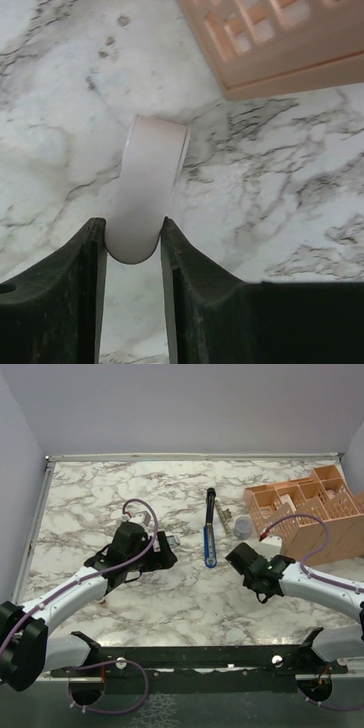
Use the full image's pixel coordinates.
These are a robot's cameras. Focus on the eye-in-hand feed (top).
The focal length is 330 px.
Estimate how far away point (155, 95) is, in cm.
17.4
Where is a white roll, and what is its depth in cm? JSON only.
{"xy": [149, 182], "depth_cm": 12.7}
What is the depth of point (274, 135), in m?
0.181
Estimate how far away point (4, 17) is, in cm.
16.3
